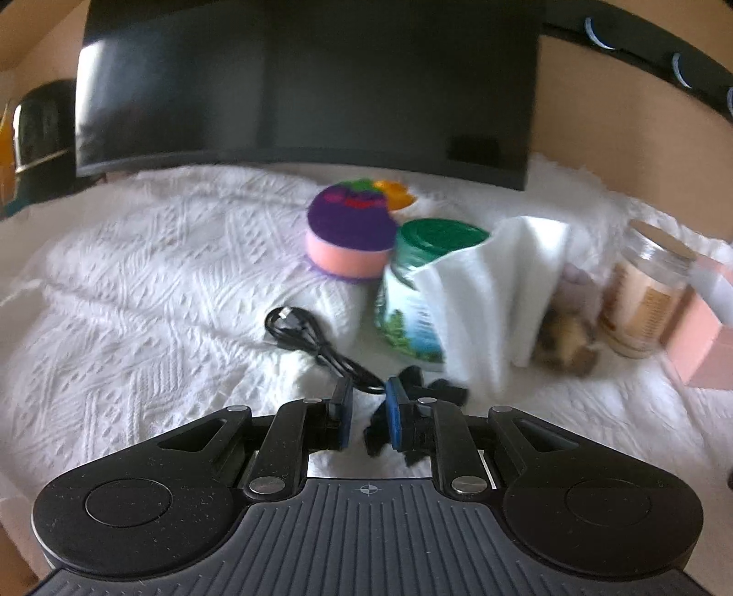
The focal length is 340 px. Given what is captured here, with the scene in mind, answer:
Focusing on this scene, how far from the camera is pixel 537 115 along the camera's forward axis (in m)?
0.381

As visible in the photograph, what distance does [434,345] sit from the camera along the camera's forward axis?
196mm

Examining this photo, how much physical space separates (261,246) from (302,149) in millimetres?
159

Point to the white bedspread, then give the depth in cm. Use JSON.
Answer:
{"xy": [137, 284], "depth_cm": 23.8}

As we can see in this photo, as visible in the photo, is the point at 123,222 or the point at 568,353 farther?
the point at 123,222

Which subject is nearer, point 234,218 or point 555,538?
point 555,538

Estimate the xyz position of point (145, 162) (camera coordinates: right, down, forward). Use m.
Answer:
(-0.334, -0.210, 0.394)

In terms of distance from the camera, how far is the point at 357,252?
0.214 m

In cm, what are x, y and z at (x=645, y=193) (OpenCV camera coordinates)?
(42.6, -17.0, 37.7)

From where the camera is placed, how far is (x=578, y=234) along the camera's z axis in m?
0.361

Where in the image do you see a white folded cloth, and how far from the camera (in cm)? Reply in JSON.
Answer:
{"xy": [495, 293], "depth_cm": 16.9}

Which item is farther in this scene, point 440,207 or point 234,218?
point 440,207

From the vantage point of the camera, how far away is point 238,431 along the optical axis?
0.076 meters

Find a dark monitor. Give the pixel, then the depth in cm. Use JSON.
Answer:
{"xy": [302, 82], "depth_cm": 31.1}

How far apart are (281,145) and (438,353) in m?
0.301

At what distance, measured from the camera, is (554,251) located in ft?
0.596

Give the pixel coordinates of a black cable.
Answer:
(311, 339)

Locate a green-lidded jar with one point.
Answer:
(412,293)

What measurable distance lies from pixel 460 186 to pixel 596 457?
37.6 cm

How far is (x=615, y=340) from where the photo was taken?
22.7 cm

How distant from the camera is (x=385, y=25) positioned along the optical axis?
262mm

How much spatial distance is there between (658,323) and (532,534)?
0.262m

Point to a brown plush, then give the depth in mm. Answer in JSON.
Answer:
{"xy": [568, 344], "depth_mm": 190}
